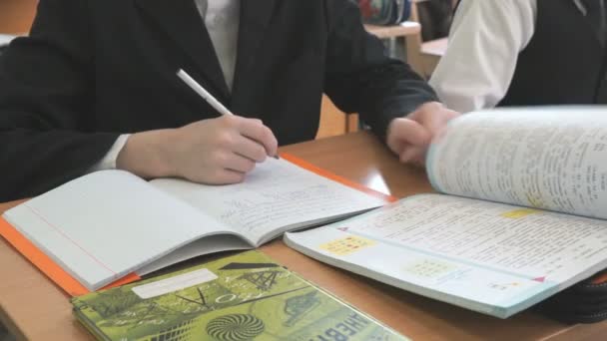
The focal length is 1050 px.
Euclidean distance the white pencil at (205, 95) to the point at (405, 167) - 0.20 m
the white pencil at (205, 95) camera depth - 0.99 m
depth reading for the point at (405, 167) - 0.99 m
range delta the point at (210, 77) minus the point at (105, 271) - 0.34 m
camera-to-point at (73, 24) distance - 1.09 m
